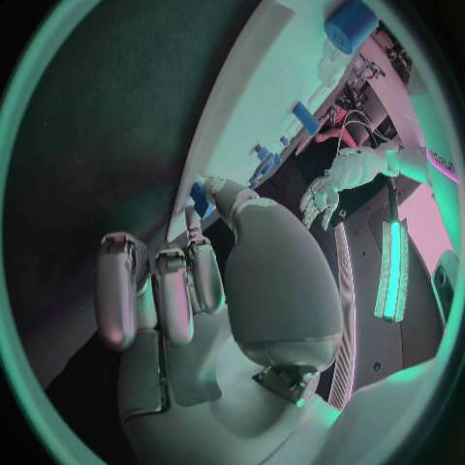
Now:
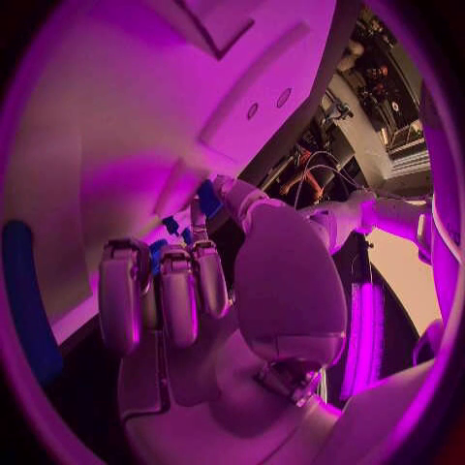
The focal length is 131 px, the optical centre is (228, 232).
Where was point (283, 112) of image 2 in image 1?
[330, 89]
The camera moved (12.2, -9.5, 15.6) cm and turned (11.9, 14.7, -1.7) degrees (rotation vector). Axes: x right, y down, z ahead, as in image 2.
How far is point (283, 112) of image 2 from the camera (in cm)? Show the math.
Match in image 1: (330, 89)
Lens distortion: too large to triangulate
Depth by eye: about 13.9 cm
